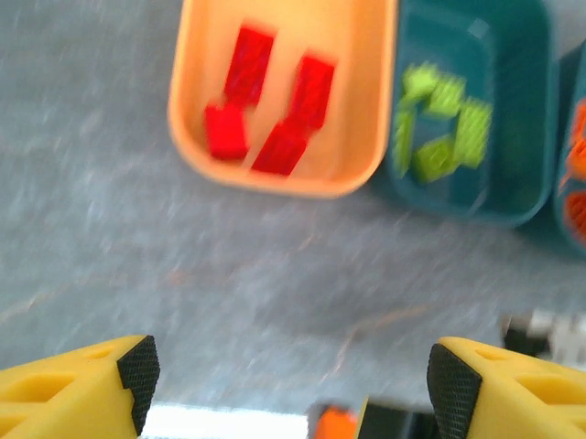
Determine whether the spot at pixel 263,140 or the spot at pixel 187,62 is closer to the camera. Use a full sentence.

Weighing the spot at pixel 263,140 against the spot at pixel 187,62 for camera distance, the nearer is the spot at pixel 187,62.

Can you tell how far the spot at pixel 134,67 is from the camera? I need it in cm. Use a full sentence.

Along the camera's viewing axis, the spot at pixel 134,67 is 30.5 cm out.

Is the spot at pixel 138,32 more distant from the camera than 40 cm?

No

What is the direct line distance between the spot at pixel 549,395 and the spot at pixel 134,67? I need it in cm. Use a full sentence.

The straight-line distance between the spot at pixel 549,395 and the spot at pixel 134,67 is 34.1 cm.

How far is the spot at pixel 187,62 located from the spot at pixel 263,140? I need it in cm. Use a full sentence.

The 3D distance between the spot at pixel 187,62 and the spot at pixel 263,140 comes to 9.1 cm.

